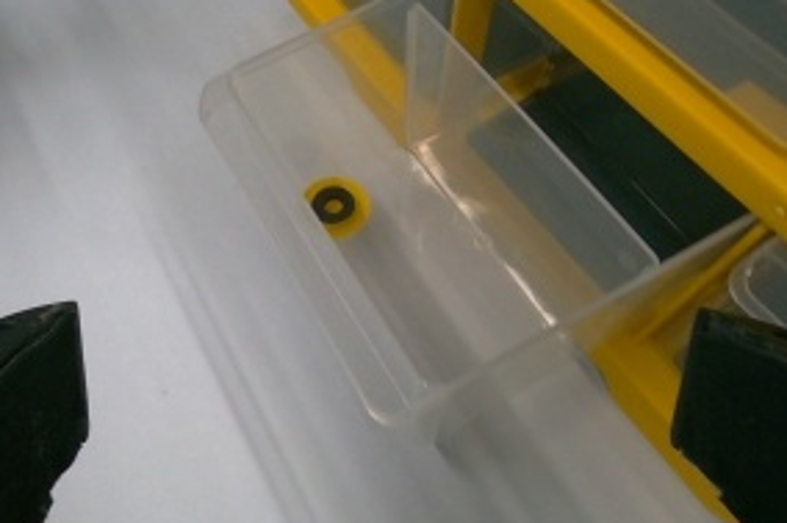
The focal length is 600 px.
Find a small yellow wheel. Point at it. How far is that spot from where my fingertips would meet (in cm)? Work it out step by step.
Where the fingertips would meet: pixel (365, 311), depth ≈ 11.2 cm
Small yellow wheel: pixel (336, 197), depth ≈ 25.0 cm
Forward = object depth - fingertip depth = 25.0 - 11.2 = 13.8 cm
Right of the fingertips ≈ -0.1 cm
Down from the fingertips ≈ -3.9 cm
Total distance = √(forward² + right² + down²) = √(13.8² + (-0.1)² + (-3.9)²) = 14.3 cm
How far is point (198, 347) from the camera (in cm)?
25.7
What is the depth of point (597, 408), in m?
0.232
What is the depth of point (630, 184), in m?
0.245
